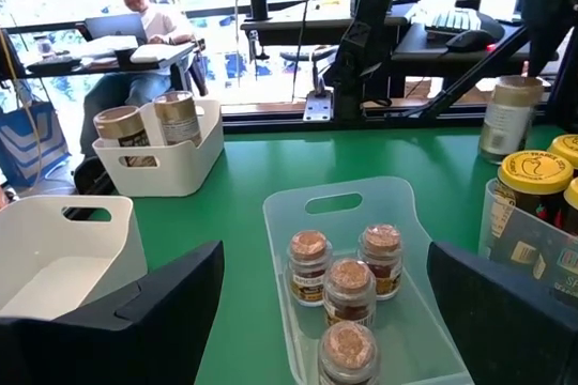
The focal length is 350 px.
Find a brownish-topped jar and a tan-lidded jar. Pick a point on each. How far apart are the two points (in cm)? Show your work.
Brownish-topped jar: at (380, 251), depth ≈ 28.5 cm
Tan-lidded jar: at (308, 246), depth ≈ 28.4 cm
Difference across the image ≈ 5.9 cm
Depth difference = 28.5 - 28.4 = 0.1 cm
Distance = √(difference across the image² + depth difference²) = √(5.9² + 0.1²) = 5.9 cm
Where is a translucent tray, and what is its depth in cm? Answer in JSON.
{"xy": [421, 357], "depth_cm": 26.8}
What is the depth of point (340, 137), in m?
0.619
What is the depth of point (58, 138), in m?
2.654
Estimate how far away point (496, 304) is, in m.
0.074
